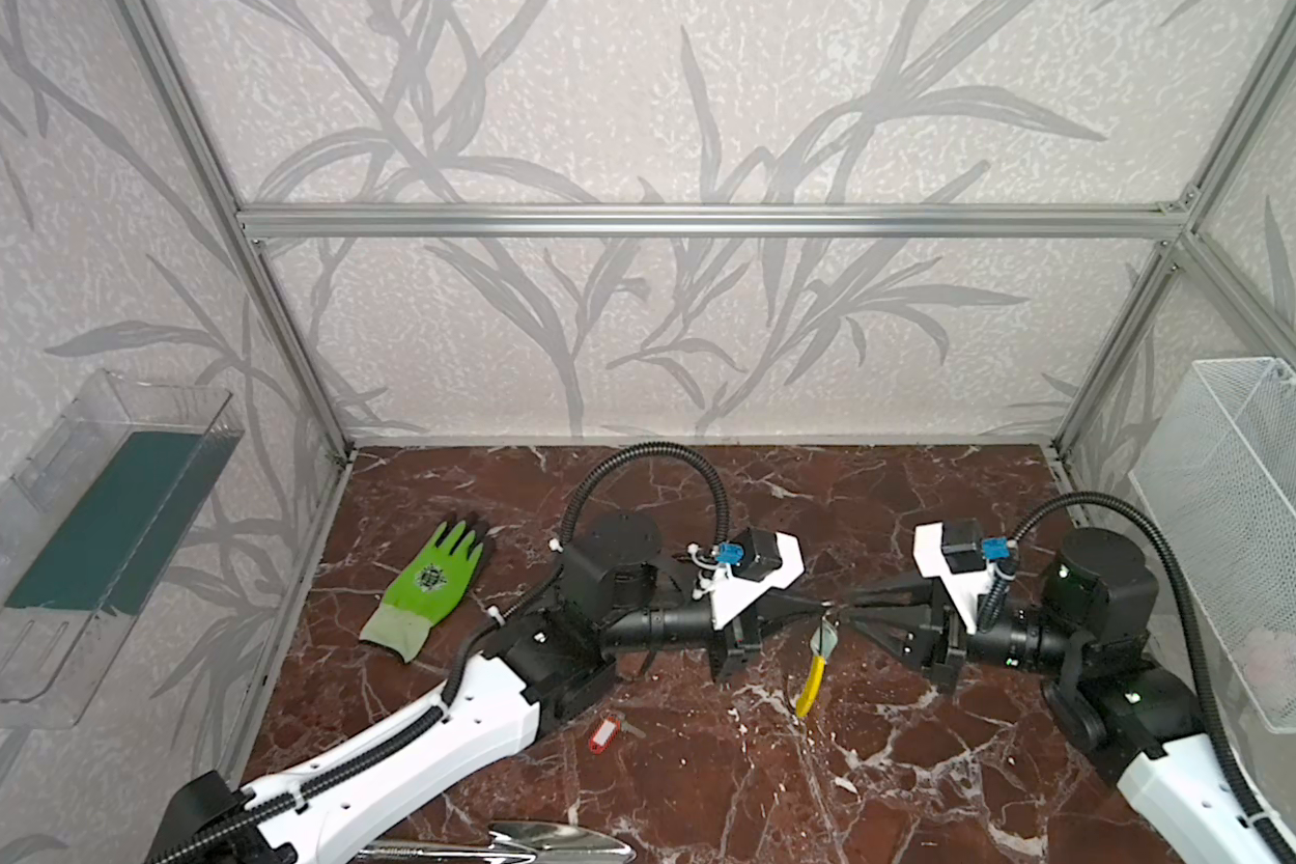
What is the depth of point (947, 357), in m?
1.17
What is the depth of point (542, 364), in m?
1.16
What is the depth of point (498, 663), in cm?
54.6
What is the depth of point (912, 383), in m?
1.21
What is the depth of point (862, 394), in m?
1.22
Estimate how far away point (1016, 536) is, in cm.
57.5
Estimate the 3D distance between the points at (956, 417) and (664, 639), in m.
0.85
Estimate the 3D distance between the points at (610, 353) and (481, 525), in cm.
32.1
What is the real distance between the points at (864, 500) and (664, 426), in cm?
34.4
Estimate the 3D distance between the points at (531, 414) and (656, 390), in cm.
21.0
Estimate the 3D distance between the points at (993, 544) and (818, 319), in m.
0.63
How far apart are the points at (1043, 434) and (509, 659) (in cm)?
106.5
